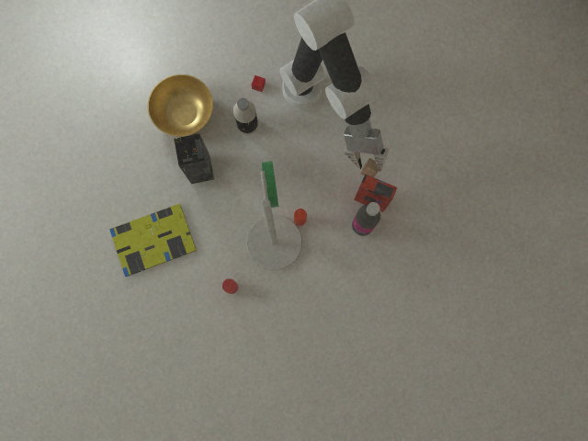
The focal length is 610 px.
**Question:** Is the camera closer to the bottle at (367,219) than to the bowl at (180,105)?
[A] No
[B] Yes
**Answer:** B

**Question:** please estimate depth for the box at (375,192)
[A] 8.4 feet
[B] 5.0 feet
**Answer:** B

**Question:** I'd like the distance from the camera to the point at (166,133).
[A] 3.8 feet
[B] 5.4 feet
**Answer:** B

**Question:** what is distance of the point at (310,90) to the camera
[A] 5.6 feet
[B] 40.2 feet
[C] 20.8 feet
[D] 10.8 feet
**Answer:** A

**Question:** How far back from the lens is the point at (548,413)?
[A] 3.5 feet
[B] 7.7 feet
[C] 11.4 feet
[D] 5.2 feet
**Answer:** D

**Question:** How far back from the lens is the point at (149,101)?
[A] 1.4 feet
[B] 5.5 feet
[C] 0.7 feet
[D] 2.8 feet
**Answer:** B

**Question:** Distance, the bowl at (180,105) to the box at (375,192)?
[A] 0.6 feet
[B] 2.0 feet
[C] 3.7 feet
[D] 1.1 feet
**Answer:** B

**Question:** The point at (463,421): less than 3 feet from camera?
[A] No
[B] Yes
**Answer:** A

